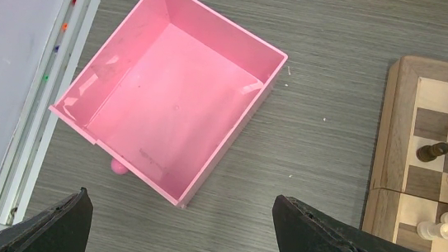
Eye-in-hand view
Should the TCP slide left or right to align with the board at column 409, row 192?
right
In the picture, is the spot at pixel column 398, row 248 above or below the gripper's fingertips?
below
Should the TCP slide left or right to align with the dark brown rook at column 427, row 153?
right
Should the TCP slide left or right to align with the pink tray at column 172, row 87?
left
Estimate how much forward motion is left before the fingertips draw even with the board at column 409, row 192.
88 mm
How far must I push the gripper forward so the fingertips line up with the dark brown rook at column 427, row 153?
114 mm
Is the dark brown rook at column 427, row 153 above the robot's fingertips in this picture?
yes
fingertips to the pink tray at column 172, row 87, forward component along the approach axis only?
217 mm
